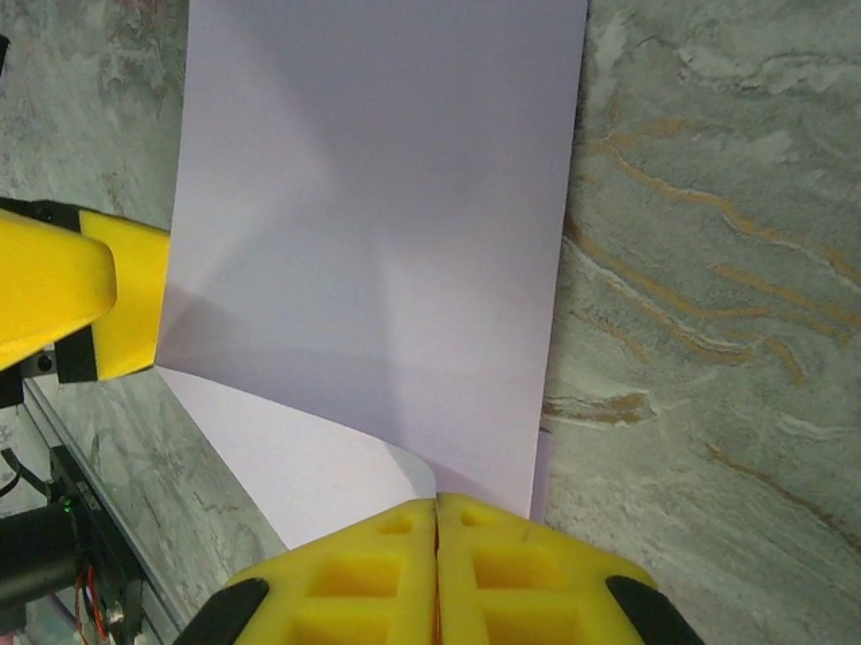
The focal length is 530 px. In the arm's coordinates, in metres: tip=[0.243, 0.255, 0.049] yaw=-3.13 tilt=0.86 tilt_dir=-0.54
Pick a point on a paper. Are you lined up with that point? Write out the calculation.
Paper: at (374, 153)
Spot straight below the gripper: (532, 480)
Gap right in the picture: about -0.035 m
Gap up in the picture: about 0.076 m
Picture right, in the arm's axes = (cos(yaw), sin(yaw)) = (cos(-3.13), sin(-3.13)) = (-1.000, -0.012)
Picture up, in the arm's axes = (-sin(yaw), cos(yaw)) = (0.012, -1.000)
Move = gap right * picture right + gap up * picture up = -0.035 * (-1.000, -0.012) + 0.076 * (0.012, -1.000) = (0.036, -0.076) m
New position = tip + move = (0.243, 0.255) + (0.036, -0.076) = (0.279, 0.179) m
Distance to move = sqrt(0.036^2 + (-0.076)^2) = 0.084 m
Lined up (within 0.02 m)? 0.084 >= 0.02, so no
